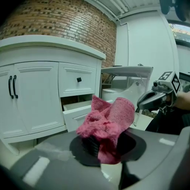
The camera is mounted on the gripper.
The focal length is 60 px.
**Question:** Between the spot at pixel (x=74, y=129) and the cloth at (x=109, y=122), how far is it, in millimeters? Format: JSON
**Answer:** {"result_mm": 223}

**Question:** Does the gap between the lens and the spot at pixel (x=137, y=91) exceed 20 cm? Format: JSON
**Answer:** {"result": true}

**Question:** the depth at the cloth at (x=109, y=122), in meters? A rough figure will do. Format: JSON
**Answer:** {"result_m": 0.07}

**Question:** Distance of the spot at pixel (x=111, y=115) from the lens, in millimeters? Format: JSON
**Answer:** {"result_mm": 74}

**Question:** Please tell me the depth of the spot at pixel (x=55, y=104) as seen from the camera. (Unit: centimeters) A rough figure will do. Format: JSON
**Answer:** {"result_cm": 34}

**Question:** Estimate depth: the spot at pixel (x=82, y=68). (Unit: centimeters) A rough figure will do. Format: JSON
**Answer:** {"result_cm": 40}

